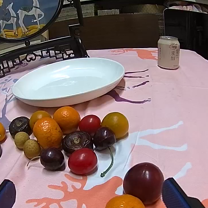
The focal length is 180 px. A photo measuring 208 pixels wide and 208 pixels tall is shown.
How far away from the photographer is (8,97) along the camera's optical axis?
404 mm

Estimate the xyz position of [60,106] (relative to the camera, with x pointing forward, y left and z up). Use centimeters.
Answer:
(30.4, 7.7, -0.4)

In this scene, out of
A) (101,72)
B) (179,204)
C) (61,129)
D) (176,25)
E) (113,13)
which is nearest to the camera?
(179,204)

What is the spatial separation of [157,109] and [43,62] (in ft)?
1.555

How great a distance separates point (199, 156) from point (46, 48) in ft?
1.847

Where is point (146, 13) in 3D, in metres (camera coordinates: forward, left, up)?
(1.117, -0.312, 0.661)

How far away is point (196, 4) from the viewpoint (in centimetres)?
105.2

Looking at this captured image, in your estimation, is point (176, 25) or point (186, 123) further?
point (176, 25)

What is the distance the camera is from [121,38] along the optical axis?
1207mm

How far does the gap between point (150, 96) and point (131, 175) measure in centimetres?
21.9

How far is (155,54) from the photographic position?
610 millimetres

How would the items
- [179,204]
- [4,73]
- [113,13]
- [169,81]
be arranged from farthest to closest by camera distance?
[113,13]
[4,73]
[169,81]
[179,204]

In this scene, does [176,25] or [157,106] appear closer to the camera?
[157,106]

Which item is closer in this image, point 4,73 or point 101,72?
point 101,72

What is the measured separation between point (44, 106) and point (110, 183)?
7.51 inches

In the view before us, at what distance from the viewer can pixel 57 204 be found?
6.04 inches

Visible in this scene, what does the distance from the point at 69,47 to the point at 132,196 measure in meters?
0.565

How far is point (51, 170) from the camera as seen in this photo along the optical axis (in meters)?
0.194

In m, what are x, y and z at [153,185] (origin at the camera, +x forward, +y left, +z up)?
(0.137, -0.045, -0.070)

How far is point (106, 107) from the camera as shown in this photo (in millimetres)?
315

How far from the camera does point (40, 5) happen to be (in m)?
0.503

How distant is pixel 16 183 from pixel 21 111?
0.600 feet

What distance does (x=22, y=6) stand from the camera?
481 mm
